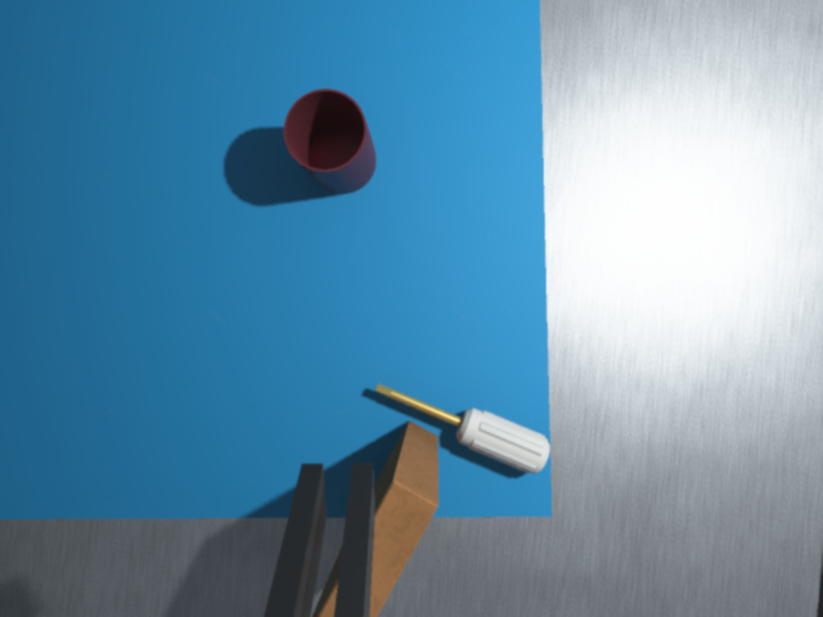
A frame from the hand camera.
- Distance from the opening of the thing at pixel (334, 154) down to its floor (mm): 56
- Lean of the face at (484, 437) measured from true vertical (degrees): 83
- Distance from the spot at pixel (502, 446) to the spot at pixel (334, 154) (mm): 213
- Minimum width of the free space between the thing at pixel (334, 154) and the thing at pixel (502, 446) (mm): 125
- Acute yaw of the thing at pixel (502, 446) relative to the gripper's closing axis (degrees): 23
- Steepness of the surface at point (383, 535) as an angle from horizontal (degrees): 0
